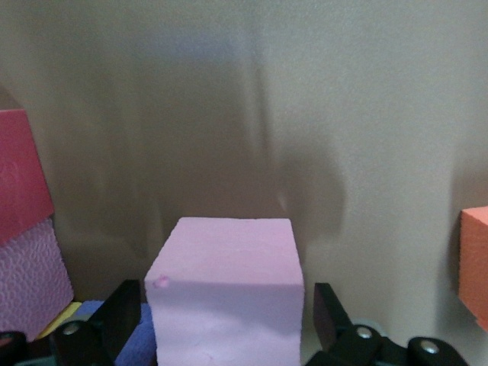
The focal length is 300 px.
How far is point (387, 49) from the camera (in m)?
0.137
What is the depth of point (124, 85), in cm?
14.9
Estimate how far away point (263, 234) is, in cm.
14.6
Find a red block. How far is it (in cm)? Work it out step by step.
Pixel: (26, 203)
Opposite edges: (27, 117), (27, 229)
Size in the image = 229 − 117 = 112 px
Real size ≈ 6.0 cm
Depth = focal length × real size / size in the image = 300 × 6.0 / 112 = 16.1 cm
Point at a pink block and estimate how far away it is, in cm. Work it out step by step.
Pixel: (224, 280)
Opposite edges: (146, 292), (303, 292)
Size in the image = 303 − 146 = 157 px
Real size ≈ 5.9 cm
Depth = focal length × real size / size in the image = 300 × 5.9 / 157 = 11.3 cm
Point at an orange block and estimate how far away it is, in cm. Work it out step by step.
Pixel: (473, 266)
Opposite edges: (473, 208), (473, 313)
Size in the image = 313 − 208 = 105 px
Real size ≈ 5.9 cm
Depth = focal length × real size / size in the image = 300 × 5.9 / 105 = 16.9 cm
